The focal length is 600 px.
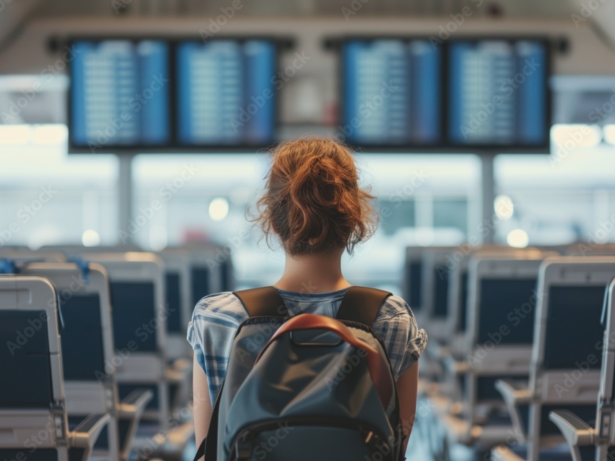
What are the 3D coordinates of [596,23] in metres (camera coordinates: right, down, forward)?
(2.30, -1.64, 4.73)

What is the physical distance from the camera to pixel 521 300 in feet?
8.79

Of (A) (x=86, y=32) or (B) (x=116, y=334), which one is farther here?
(A) (x=86, y=32)

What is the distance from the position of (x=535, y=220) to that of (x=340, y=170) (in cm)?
526

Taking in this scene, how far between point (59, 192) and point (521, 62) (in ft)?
14.3

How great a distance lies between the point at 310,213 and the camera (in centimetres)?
116

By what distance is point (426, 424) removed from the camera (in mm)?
3741

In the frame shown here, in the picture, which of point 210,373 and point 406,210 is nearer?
point 210,373

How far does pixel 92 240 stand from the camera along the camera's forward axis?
564cm

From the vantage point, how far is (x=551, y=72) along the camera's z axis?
177 inches

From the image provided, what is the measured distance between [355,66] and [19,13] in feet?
8.51

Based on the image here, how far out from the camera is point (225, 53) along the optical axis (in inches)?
178

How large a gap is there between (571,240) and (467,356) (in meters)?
3.29

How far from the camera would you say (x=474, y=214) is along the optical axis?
503cm

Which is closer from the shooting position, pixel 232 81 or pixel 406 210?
pixel 232 81

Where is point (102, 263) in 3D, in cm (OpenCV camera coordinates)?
(-85, 14, 248)

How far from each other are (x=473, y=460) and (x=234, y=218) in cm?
296

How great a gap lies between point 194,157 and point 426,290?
228 cm

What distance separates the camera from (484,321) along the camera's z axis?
2.70m

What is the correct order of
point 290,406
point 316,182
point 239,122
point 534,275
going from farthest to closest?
point 239,122, point 534,275, point 316,182, point 290,406

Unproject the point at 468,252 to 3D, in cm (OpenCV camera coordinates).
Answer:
(87, 12, 323)

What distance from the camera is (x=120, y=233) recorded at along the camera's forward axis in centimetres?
492

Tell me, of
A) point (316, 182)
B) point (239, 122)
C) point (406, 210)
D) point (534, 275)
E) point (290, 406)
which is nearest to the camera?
point (290, 406)
